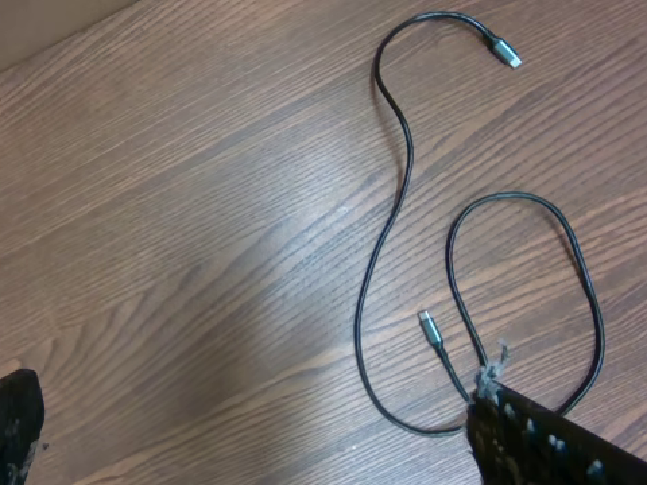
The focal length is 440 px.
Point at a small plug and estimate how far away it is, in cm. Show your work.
Location: (500, 49)
Edge pixels: (492, 39), (518, 65)
Size in pixels = √((518 − 492)² + (65 − 39)²) = 37 px
Actual size ≈ 3.3 cm
Depth = focal length × actual size / size in pixels = 440 × 3.3 / 37 = 39.2 cm
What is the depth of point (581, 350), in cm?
37.6
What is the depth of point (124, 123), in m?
0.411
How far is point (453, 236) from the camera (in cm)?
38.6
